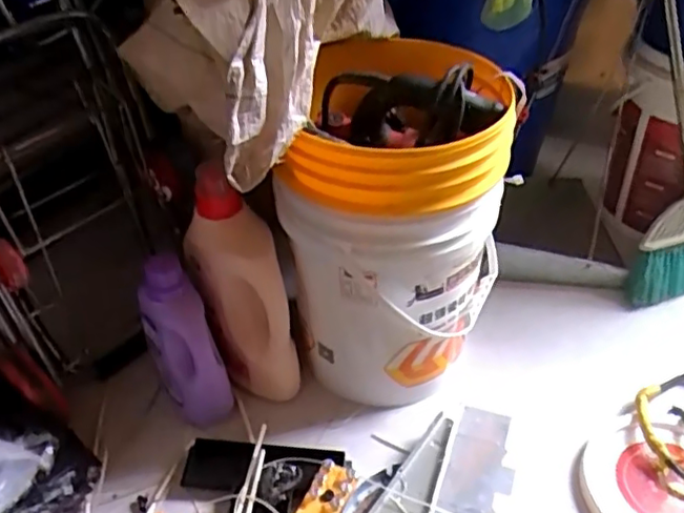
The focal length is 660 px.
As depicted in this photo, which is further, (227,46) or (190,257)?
(190,257)

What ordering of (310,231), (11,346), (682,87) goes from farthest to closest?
(682,87), (11,346), (310,231)

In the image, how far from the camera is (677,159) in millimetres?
1171

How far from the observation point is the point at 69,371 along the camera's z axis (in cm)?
101.1

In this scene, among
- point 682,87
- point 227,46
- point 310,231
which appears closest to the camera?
point 227,46

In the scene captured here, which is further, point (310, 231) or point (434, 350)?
point (434, 350)

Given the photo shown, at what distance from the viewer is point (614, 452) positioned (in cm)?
93.0

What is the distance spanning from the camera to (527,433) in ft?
3.058

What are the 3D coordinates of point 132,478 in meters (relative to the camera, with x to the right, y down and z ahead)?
(-0.291, 0.309, 0.919)

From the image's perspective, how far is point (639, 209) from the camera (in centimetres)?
126.5

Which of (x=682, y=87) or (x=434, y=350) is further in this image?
(x=682, y=87)

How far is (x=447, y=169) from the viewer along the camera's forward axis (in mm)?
728

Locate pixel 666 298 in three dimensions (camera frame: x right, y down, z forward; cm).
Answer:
(57.3, 7.3, 116.7)

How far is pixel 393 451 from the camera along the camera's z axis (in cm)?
93.4

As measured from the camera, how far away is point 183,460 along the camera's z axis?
94.2 cm

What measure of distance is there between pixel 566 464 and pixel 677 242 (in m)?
0.483

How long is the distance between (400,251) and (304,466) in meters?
0.336

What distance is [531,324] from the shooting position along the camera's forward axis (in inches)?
43.30

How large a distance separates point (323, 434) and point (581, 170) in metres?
0.781

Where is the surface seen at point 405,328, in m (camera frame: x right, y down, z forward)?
(0.085, 0.097, 0.891)

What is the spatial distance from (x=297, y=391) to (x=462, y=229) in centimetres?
39.7

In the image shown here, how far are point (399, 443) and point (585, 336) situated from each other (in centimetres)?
38.3

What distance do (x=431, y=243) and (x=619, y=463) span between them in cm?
42.6
